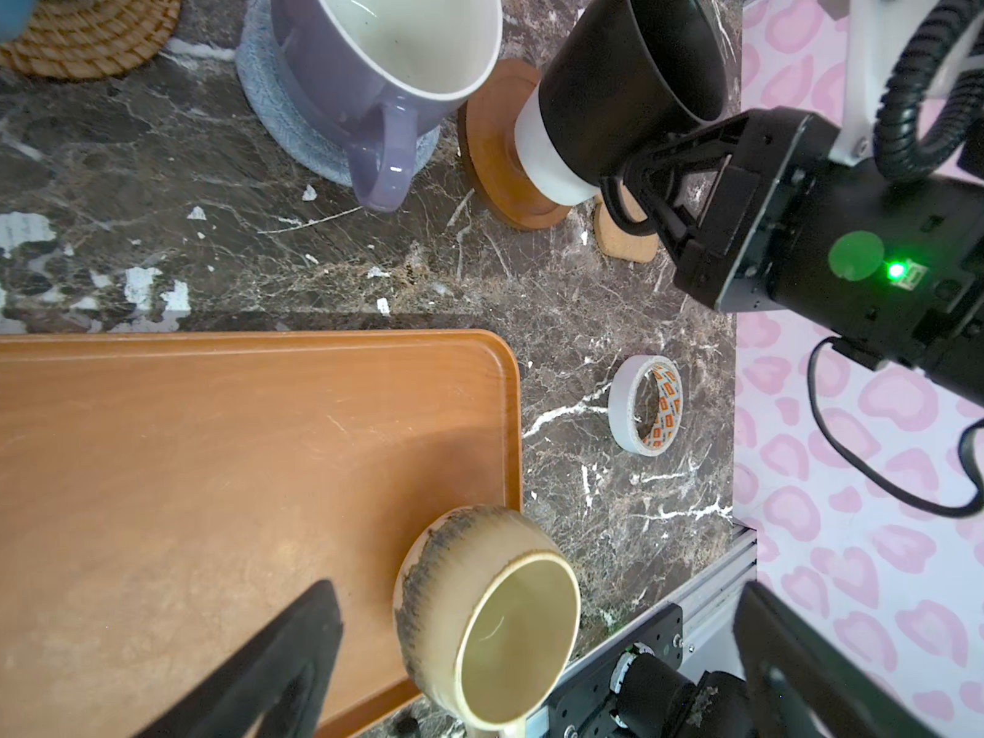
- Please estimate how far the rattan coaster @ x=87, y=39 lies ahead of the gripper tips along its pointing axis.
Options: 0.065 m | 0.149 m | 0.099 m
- 0.149 m
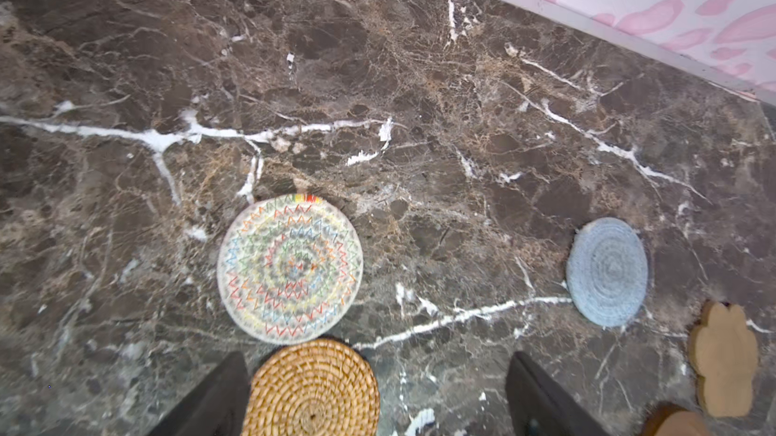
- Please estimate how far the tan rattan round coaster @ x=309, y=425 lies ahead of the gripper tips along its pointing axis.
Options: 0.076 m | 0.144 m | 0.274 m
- 0.076 m
